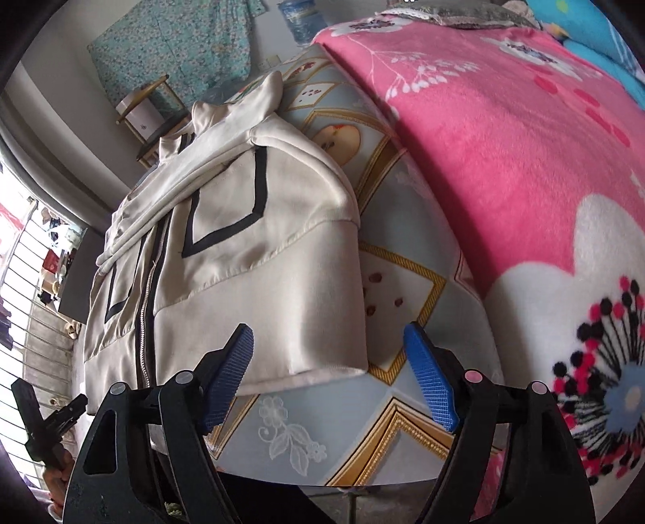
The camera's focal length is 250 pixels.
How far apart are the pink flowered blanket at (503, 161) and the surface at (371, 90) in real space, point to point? 0.23 m
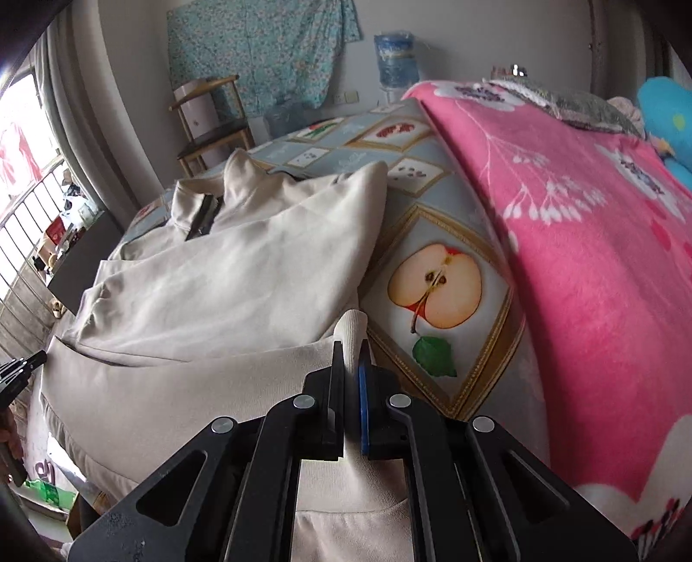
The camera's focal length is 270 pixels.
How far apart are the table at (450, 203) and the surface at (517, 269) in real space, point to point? 0.08 m
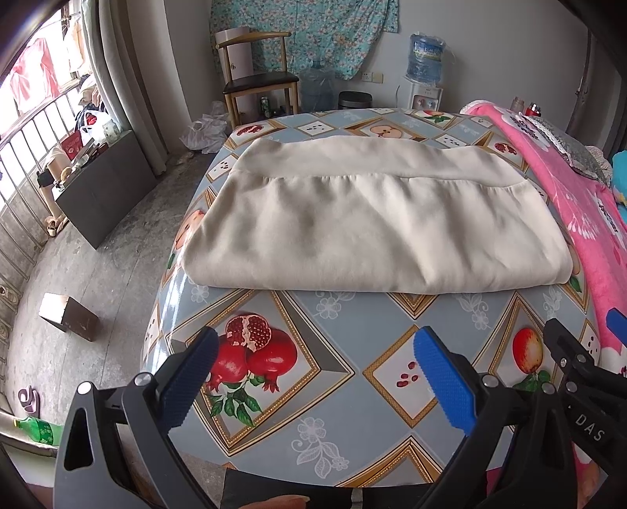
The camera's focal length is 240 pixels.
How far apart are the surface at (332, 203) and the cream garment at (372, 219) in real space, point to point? 0.05 m
